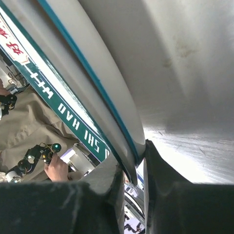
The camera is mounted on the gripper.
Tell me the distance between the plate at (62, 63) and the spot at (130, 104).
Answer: approximately 1.5 inches
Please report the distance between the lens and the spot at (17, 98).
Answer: approximately 45.1 inches
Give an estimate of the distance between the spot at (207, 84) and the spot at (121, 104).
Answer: approximately 1.6 inches
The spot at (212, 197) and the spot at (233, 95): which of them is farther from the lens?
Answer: the spot at (233, 95)
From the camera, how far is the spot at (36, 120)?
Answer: approximately 43.7 inches
